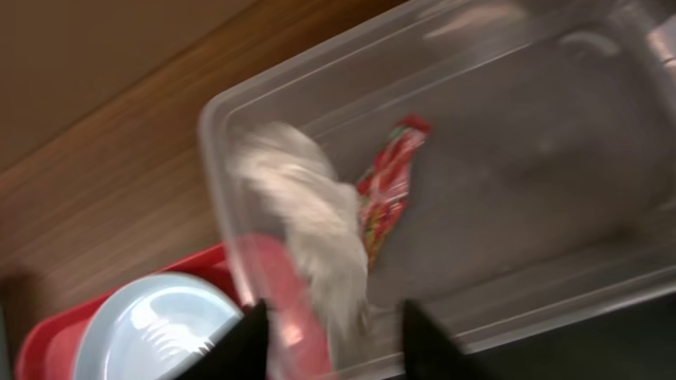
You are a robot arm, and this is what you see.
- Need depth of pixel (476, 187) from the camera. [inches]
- 10.6 in.
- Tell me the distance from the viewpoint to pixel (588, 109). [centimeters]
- 25.8 cm.
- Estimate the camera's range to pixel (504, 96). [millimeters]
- 273 mm.
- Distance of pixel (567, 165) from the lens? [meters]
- 0.257 m.
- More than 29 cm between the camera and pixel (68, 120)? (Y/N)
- Y.
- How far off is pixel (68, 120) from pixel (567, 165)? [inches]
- 18.7 in.
